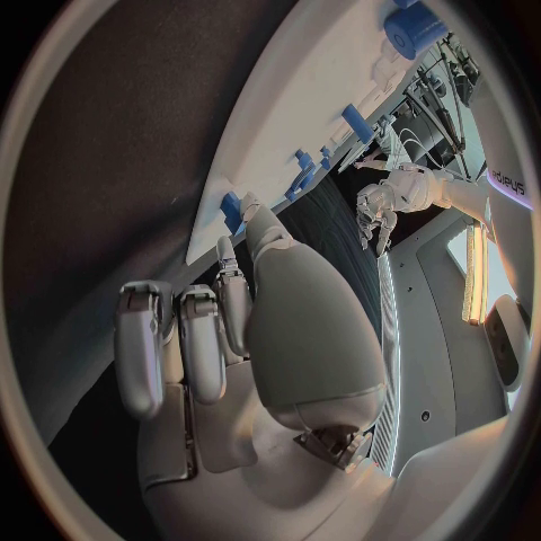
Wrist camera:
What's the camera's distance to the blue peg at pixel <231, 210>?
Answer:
12 cm
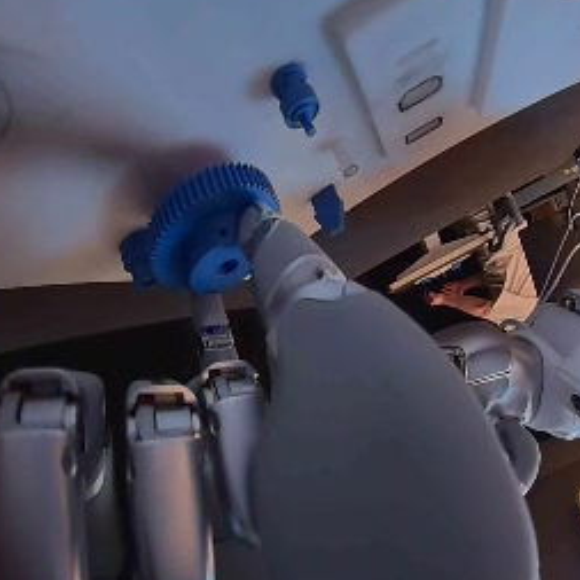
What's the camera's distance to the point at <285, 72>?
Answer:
10 cm
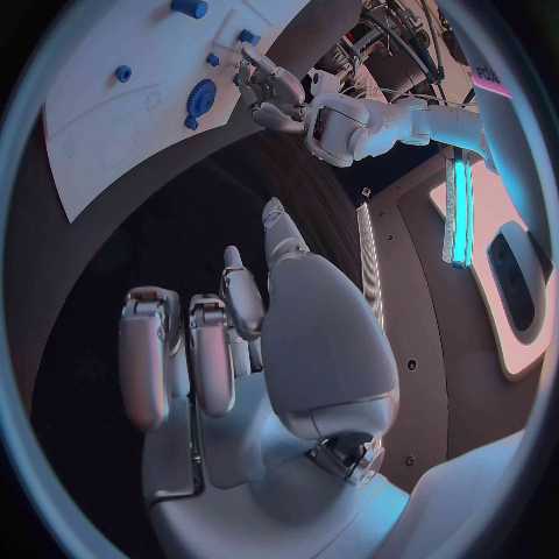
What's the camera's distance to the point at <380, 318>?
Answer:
139 cm
